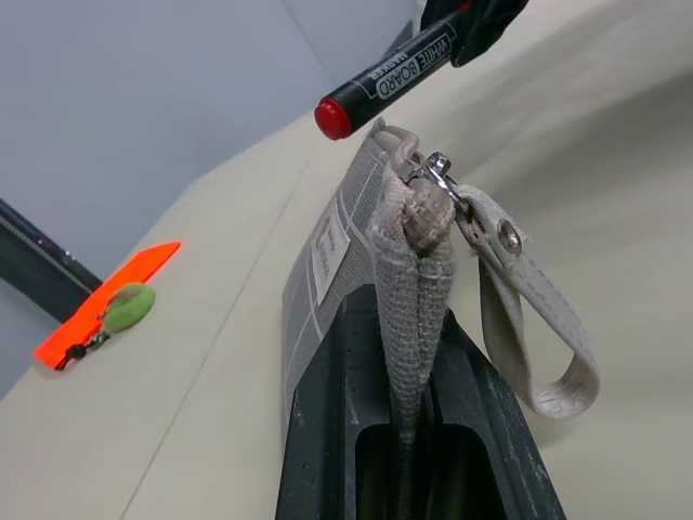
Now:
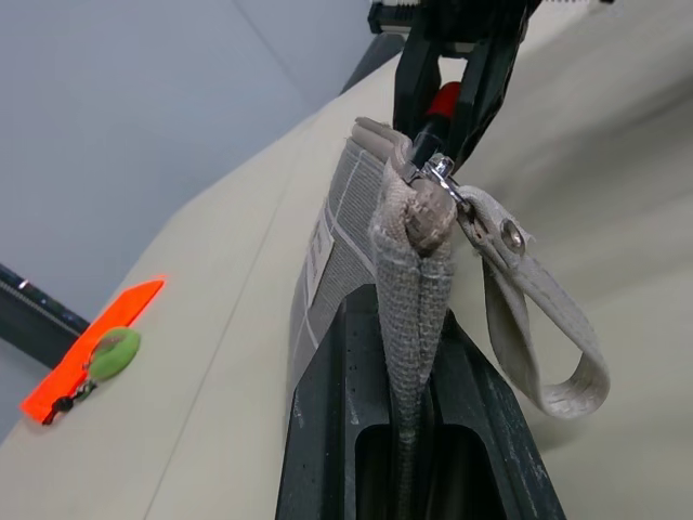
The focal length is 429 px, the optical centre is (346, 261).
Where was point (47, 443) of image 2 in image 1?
[56, 388]
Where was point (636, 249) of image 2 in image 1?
[670, 227]
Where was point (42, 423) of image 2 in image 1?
[55, 368]
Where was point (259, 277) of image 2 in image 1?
[278, 243]
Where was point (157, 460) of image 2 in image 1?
[167, 407]
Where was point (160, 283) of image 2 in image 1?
[177, 245]
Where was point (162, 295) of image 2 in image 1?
[178, 257]
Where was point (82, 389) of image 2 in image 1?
[96, 339]
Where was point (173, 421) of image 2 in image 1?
[185, 372]
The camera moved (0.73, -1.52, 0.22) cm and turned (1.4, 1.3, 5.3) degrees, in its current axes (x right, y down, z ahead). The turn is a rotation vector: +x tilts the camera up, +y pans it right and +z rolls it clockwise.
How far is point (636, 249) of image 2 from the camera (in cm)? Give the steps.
Match in image 1: (670, 227)
Lens distortion: small
Without the rotation = (670, 227) rotated by (-1.4, -1.3, -5.3) degrees = (650, 209)
Disparity in y = 209 − 249 = -40 px
Pixels from centre = 209 − 261 = -52 px
Depth = (focal length × move down − pixels from centre × move ahead) / disparity = (429 × (-1.52) − (-52) × 0.22) / (-40) = (-652.08 − (-11.44)) / (-40) = -640.64 / (-40) = 16.0 cm
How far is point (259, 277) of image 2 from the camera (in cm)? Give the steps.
Match in image 1: (278, 243)
Lens distortion: small
Without the rotation = (278, 243) rotated by (-1.4, -1.3, -5.3) degrees = (267, 260)
Disparity in y = 260 − 277 = -17 px
Pixels from centre = 260 − 261 = -1 px
Depth = (focal length × move down − pixels from centre × move ahead) / disparity = (429 × (-1.52) − (-1) × 0.22) / (-17) = (-652.08 − (-0.22)) / (-17) = -651.86 / (-17) = 38.3 cm
